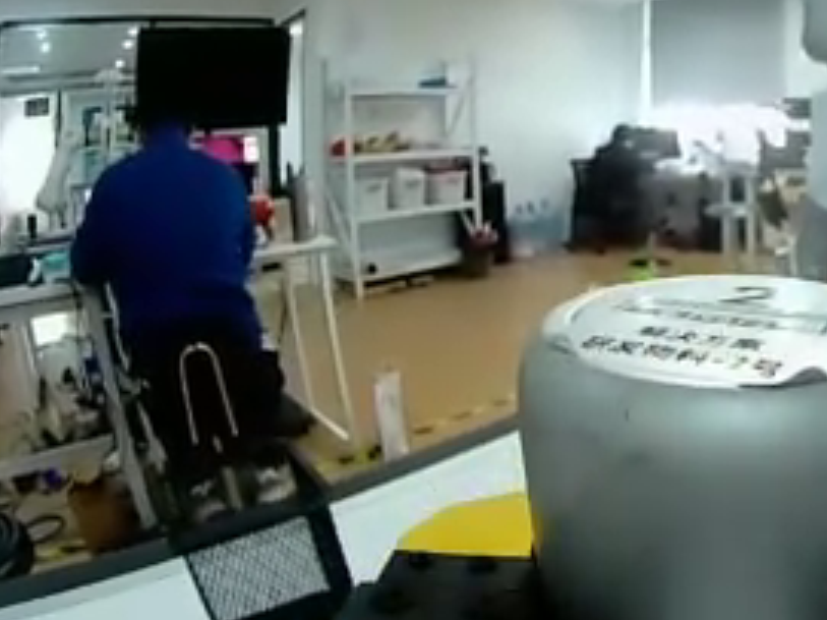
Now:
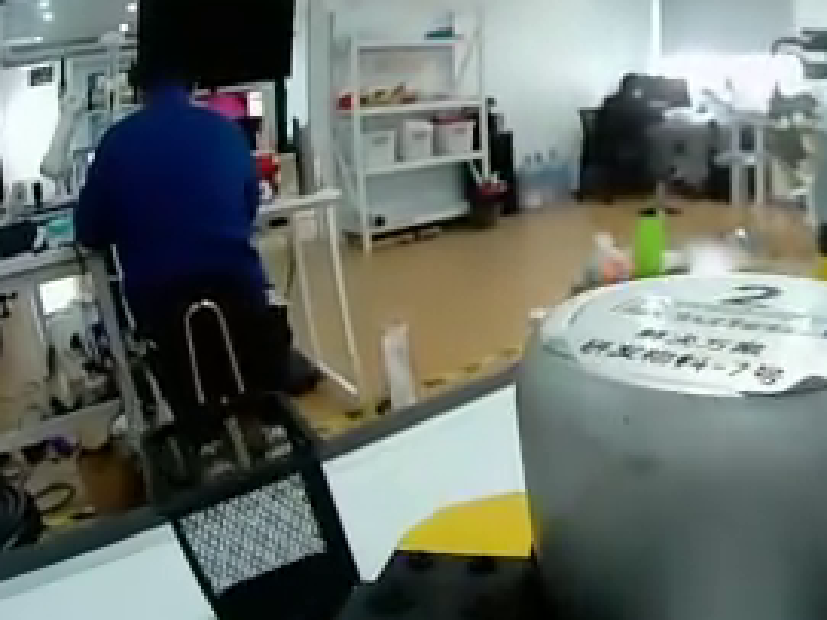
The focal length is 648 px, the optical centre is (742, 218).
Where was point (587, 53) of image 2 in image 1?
[580, 103]
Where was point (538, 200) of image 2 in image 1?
[530, 250]
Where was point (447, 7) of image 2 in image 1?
[440, 56]
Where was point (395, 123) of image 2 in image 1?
[388, 171]
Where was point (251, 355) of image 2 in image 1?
[244, 400]
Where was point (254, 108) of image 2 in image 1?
[249, 153]
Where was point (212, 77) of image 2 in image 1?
[208, 121]
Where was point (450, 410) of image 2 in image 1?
[445, 459]
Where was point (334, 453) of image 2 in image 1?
[337, 496]
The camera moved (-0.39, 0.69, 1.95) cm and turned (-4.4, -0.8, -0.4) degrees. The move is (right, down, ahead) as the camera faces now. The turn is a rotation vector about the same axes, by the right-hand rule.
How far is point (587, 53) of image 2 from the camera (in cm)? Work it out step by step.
Same point in image 1: (580, 103)
Lens distortion: small
With the camera's turn undone = (580, 103) rotated by (4.4, 0.8, 0.4) degrees = (588, 50)
Disparity in y = 50 - 53 = -3 px, too small to triangulate
Depth ≈ 551.1 cm
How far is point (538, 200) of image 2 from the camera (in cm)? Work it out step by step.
Same point in image 1: (530, 250)
Lens distortion: too large to triangulate
Depth ≈ 535.5 cm
